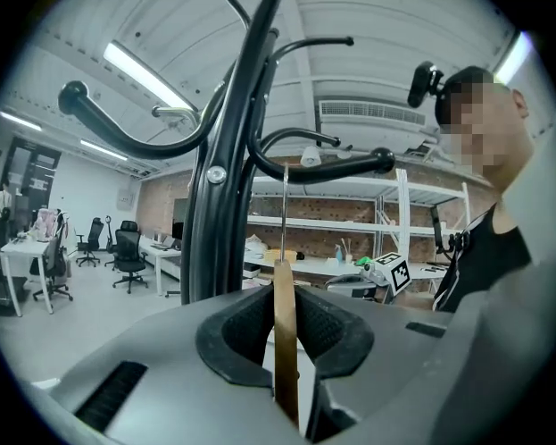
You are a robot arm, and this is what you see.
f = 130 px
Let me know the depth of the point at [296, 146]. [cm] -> I'd estimate 193.7 cm.
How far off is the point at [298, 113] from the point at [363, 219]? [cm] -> About 167.2 cm apart.
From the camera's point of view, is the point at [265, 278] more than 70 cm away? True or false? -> True.
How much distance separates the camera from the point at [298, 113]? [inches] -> Depth: 59.1 in.
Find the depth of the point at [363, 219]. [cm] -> The camera is 163.7 cm from the point at [363, 219].
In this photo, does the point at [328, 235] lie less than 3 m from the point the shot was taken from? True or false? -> True.
